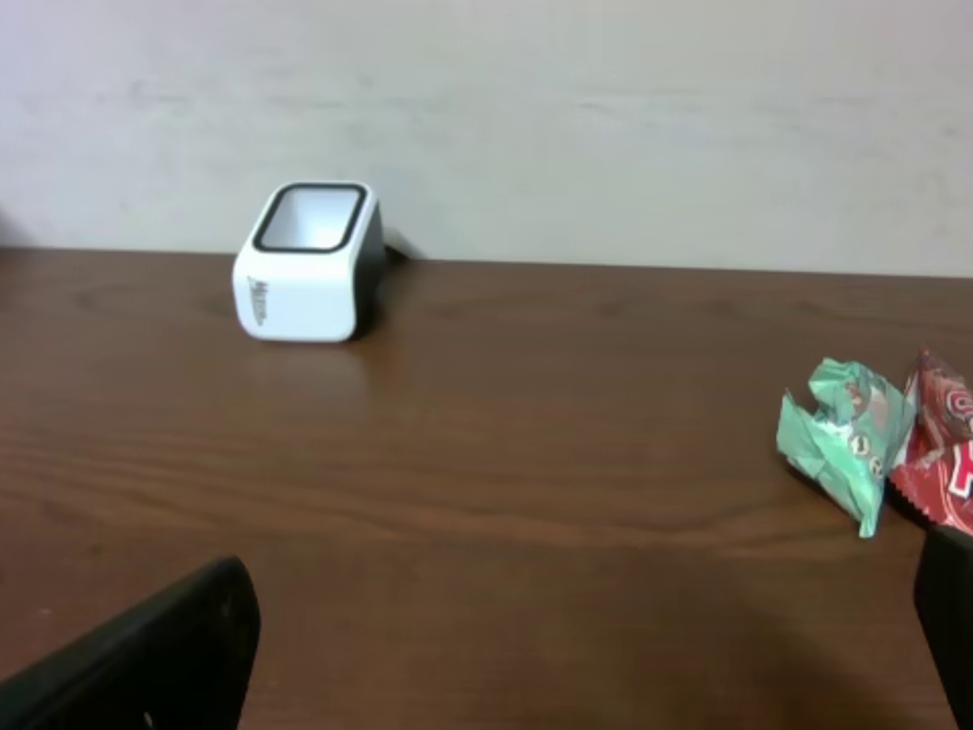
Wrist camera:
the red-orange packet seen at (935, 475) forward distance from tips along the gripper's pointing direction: 19.1 cm
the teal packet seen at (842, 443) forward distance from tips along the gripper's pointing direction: 20.9 cm
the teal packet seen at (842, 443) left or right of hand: right
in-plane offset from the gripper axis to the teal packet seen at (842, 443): right: 13.5 cm, then down: 10.0 cm
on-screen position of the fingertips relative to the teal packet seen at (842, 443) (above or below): below
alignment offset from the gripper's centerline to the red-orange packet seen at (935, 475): right: 17.4 cm, then down: 10.8 cm
